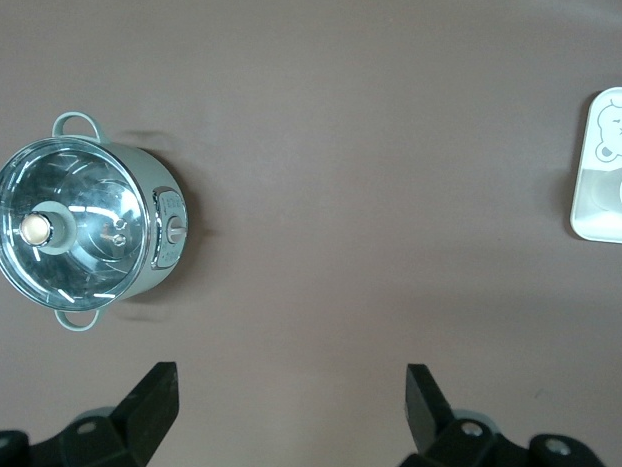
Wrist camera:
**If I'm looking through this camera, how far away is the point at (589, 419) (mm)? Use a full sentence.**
The range from the camera to the point at (589, 419) is 602 mm.

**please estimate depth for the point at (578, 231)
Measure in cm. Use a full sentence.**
From the viewpoint of this photo, the point at (578, 231) is 56.6 cm away.

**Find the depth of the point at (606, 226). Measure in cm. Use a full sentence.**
The camera sees the point at (606, 226) at a depth of 55.9 cm.

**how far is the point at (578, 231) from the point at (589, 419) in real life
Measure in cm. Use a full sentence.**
A straight line from the point at (589, 419) to the point at (578, 231) would be 30.5 cm long.

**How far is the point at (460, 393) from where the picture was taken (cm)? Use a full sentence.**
The estimated depth of the point at (460, 393) from the camera is 62.4 cm.

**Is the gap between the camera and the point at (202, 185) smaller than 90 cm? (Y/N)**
Y.

